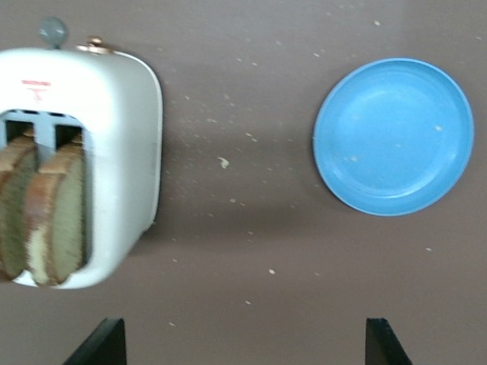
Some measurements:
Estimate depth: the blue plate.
51.9 cm, roughly.

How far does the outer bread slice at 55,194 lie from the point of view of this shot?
Looks like 30.1 cm.

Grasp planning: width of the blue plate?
Around 19.9 cm, I'd say.

